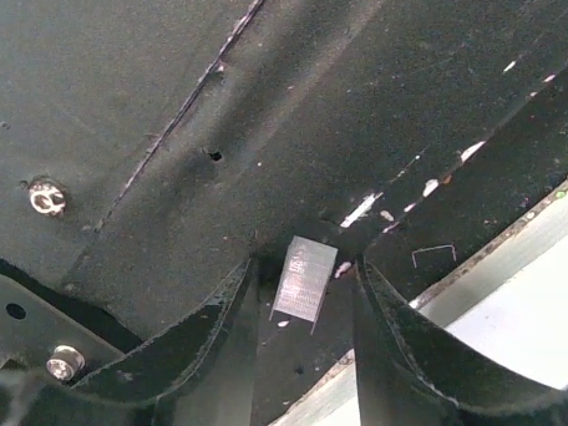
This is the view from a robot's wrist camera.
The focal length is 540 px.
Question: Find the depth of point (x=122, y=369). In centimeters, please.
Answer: Around 7.8 centimeters.

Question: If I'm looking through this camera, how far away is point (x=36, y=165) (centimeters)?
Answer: Roughly 14.3 centimeters from the viewpoint.

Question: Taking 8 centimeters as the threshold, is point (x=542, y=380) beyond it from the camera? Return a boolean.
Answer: true

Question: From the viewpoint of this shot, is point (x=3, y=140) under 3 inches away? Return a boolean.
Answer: false

